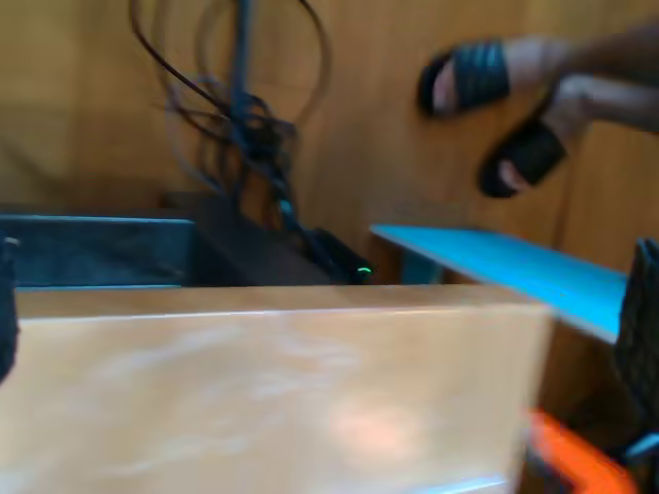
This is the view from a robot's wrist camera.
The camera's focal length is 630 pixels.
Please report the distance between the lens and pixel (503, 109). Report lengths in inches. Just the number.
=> 39
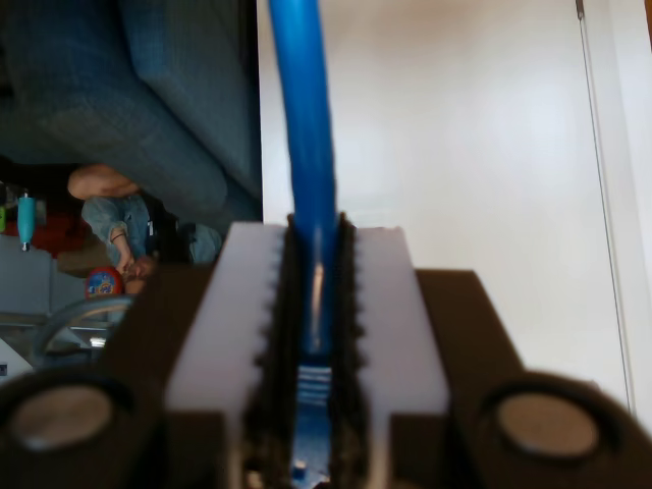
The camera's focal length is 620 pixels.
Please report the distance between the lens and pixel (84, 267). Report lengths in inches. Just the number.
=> 177
